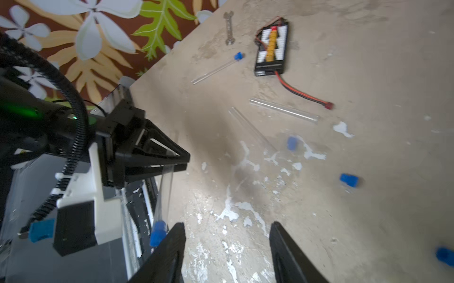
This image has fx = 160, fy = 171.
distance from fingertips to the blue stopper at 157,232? The distance separating the blue stopper at 157,232 from the fingertips is 104 mm.
